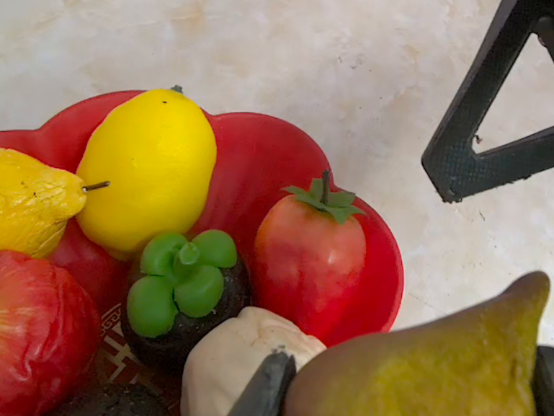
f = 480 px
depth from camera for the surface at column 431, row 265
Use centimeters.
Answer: 33.0 centimeters.
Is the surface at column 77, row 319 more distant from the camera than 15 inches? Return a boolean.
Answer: False
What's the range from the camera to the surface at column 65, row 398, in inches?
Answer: 9.4 inches.
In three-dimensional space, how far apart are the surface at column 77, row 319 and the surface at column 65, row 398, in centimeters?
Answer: 2.8 centimeters.
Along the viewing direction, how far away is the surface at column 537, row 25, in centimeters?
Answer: 13.2 centimeters.
